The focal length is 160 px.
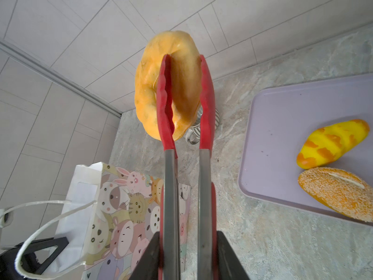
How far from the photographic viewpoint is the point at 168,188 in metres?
0.08

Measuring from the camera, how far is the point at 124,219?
265mm

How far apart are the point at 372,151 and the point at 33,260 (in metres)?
0.64

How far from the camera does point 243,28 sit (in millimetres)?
430

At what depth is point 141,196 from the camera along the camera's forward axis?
1.005 ft

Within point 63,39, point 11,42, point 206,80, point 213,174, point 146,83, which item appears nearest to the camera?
point 206,80

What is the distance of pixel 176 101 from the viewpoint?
0.13 m

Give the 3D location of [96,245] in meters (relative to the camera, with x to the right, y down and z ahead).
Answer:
(-0.132, 0.143, 0.221)

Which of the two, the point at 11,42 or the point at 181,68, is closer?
the point at 181,68

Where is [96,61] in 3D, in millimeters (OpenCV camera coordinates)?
(-335, -270, 608)

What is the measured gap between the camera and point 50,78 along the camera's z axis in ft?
2.24

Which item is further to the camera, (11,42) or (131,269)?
(11,42)

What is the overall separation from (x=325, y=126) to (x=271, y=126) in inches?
3.95

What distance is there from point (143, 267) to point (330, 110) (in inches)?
17.17

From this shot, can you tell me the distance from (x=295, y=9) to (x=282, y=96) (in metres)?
0.18

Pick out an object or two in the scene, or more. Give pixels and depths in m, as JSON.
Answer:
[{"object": "sesame bun", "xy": [340, 194], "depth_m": 0.241}, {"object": "striped loaf", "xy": [331, 143], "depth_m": 0.284}]

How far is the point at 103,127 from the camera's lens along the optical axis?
0.84m

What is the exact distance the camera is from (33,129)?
0.63m
